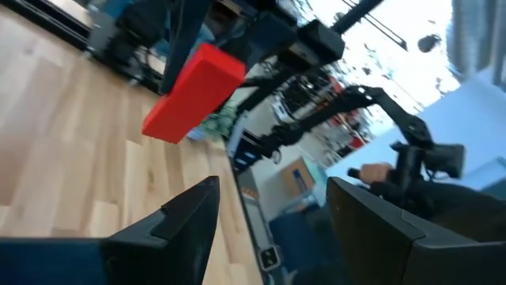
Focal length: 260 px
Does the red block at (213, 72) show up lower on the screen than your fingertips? no
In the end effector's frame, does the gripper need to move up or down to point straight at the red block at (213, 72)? up
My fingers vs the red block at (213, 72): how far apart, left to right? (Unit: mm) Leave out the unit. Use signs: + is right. -37
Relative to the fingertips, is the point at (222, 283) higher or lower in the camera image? lower
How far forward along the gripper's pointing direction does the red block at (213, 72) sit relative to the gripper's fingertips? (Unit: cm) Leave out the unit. 7.9
